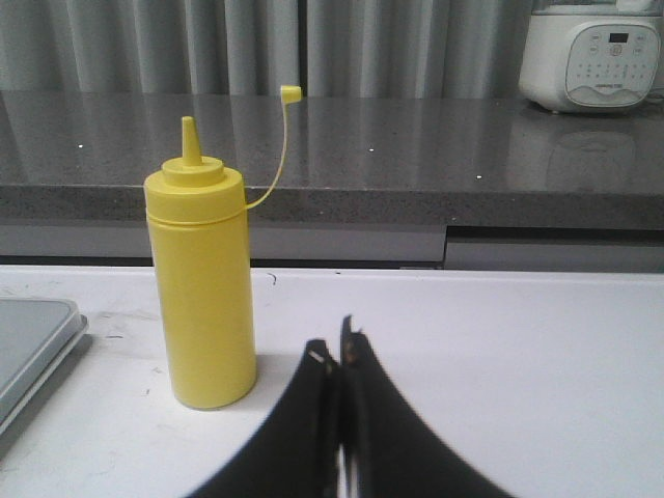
Measured from the camera, the closer of pixel column 469, row 214 and pixel column 233, row 450 is pixel column 233, row 450.
From the viewpoint of this photo, pixel column 50, row 32 is 109.1 cm away.
The real-world distance between pixel column 469, row 214 and pixel column 95, row 329 is approximately 37.4 cm.
The distance between the lens and pixel column 399, row 284 is 53.4 cm.
Between pixel column 95, row 329 and pixel column 392, row 67, the greater distance from the camera belongs to pixel column 392, row 67.
The distance separating pixel column 233, row 450 and pixel column 497, row 307 is roughly 28.5 cm.
Pixel column 497, row 307 lies at roughly 49.5 cm from the camera.
